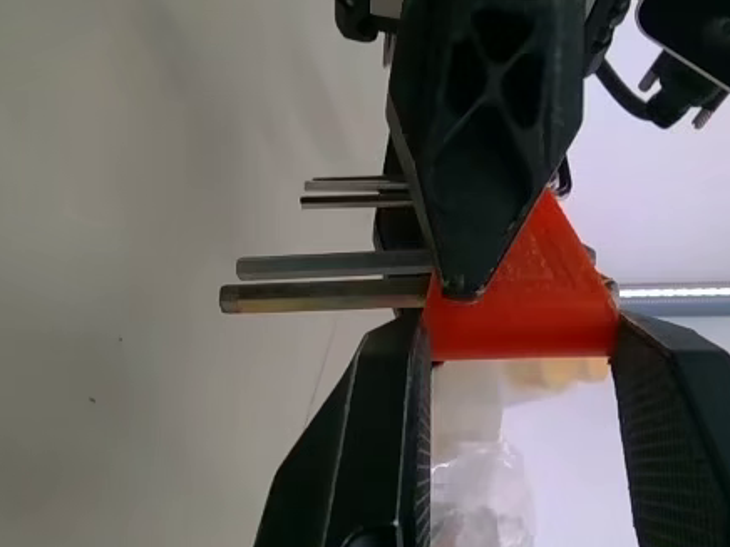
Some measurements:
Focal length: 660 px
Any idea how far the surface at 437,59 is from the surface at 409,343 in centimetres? 3.6 cm
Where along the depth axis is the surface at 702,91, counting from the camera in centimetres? 16.7 cm
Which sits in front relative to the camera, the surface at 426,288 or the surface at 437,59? the surface at 437,59
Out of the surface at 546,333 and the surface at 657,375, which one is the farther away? the surface at 546,333
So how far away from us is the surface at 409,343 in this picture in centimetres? 8.3 cm
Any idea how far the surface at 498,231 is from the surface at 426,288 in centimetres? 2.4 cm
